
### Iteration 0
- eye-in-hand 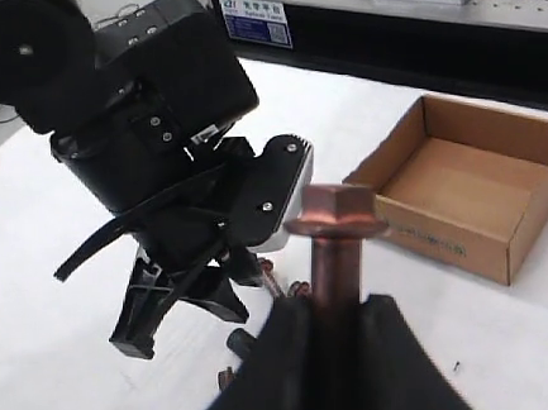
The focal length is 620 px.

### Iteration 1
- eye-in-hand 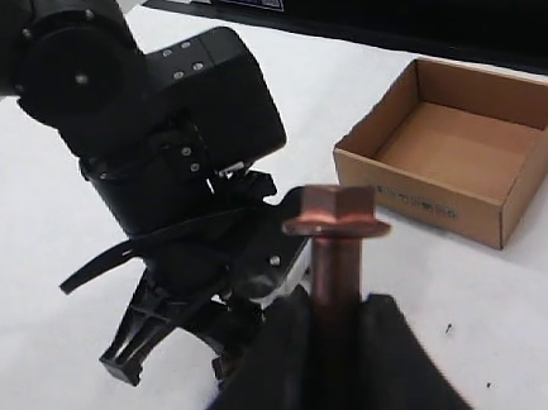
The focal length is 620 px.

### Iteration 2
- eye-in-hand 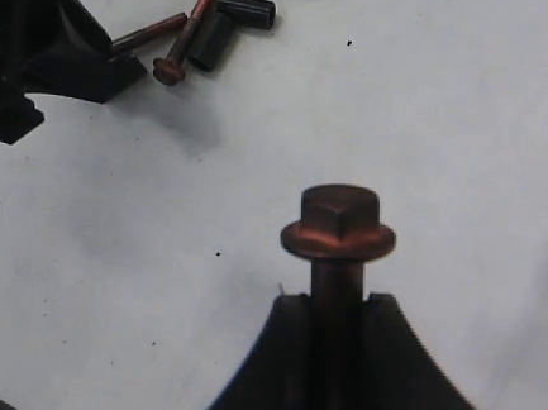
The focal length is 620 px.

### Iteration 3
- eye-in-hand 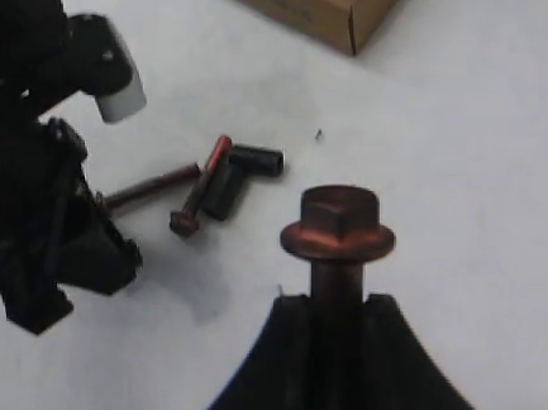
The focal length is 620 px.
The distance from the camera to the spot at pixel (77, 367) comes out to 39.2 centimeters.
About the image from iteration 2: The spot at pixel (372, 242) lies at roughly 10.1 centimeters from the camera.
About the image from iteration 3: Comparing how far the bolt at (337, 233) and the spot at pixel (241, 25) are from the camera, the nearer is the bolt at (337, 233).
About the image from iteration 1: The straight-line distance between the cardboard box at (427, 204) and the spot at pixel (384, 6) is 35.4 centimeters.
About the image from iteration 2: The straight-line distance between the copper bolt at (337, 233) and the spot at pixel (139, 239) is 27.4 centimeters.
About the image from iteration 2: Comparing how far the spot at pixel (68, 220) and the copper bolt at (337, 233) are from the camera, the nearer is the copper bolt at (337, 233).
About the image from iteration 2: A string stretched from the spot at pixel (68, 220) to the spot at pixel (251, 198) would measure 10.4 centimeters.
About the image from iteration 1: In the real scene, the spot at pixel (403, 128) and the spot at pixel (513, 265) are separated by 18.6 centimeters, point to point.
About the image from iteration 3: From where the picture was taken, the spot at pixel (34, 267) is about 28.6 centimeters away.
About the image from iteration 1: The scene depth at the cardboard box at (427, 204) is 47.6 centimeters.
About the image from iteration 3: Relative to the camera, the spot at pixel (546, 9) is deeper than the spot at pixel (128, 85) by 14.3 centimeters.
